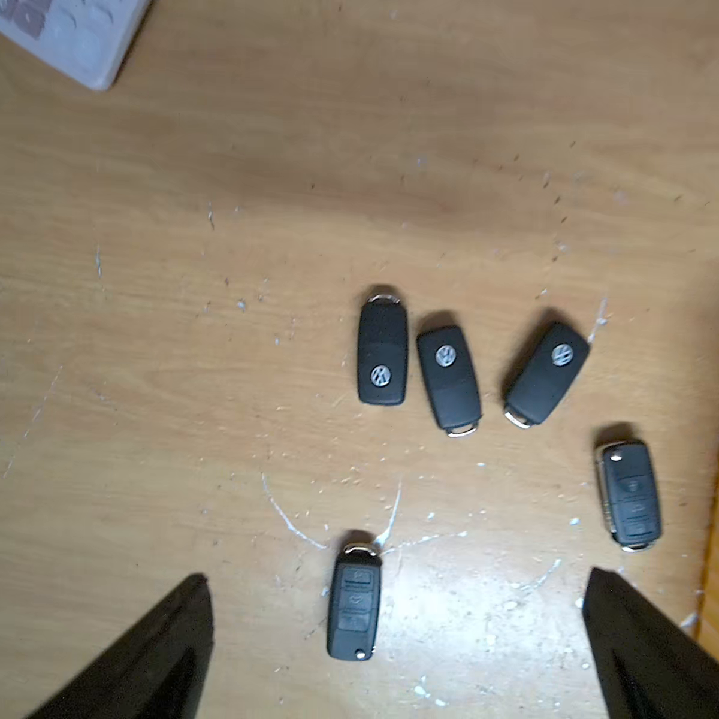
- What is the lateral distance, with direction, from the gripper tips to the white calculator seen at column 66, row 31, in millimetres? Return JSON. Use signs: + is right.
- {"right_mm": -217}
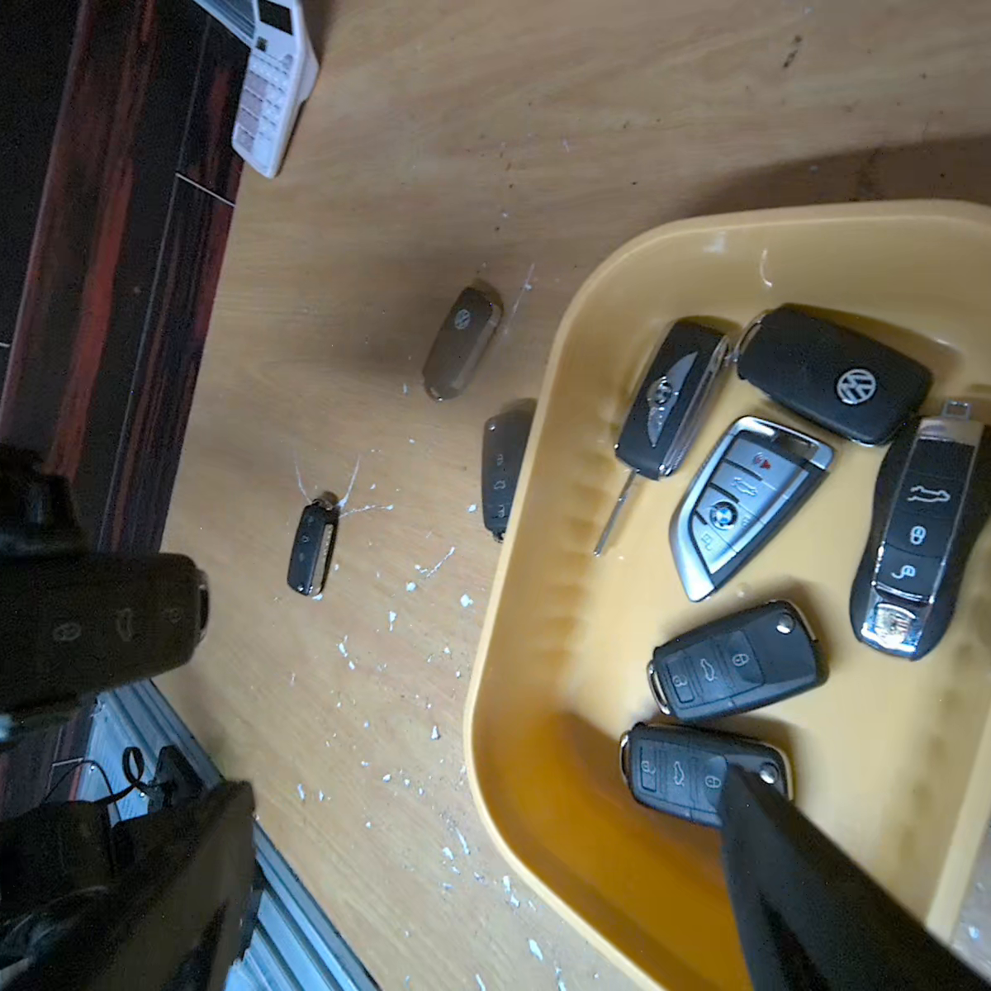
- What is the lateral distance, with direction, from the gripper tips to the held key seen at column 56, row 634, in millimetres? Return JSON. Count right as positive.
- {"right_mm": -97}
